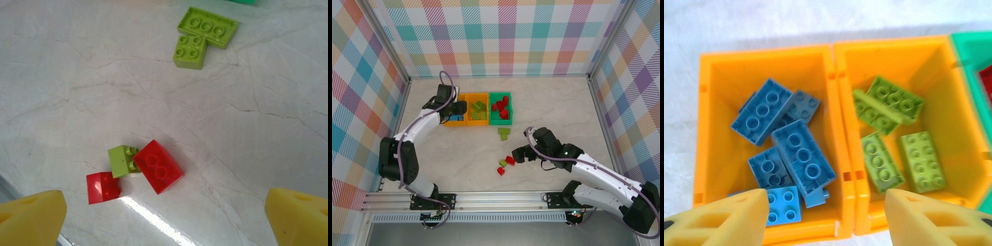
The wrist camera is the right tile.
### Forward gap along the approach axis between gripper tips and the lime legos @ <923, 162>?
11.0 centimetres

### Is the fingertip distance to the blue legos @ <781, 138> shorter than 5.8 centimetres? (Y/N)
N

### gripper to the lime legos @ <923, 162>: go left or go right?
Right

